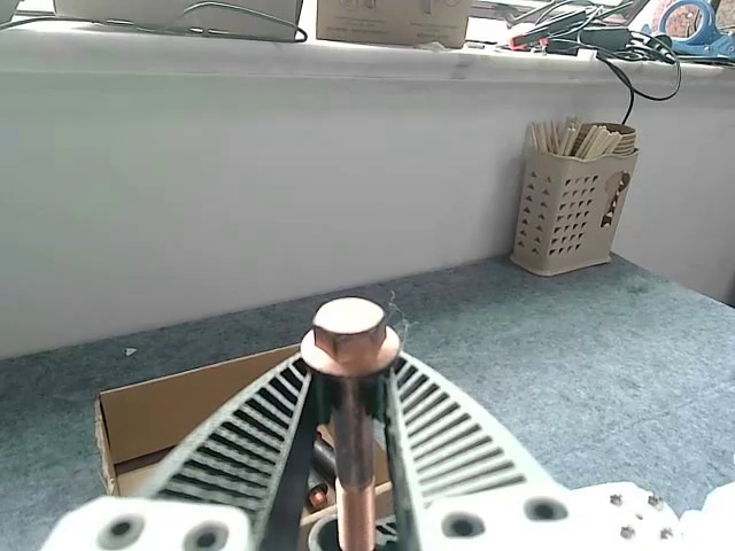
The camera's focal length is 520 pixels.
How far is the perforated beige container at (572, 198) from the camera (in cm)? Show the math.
True span ≈ 14.8 cm
Opposite edges: (564, 271), (581, 161)
Span in pixels = √((581 − 564)² + (271 − 161)²) = 111 px
Depth = focal length × true span ÷ span in pixels = 520 × 14.8 ÷ 111 = 69.3 cm
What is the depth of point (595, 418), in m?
0.438
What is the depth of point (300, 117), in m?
0.502
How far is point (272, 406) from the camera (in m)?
0.106
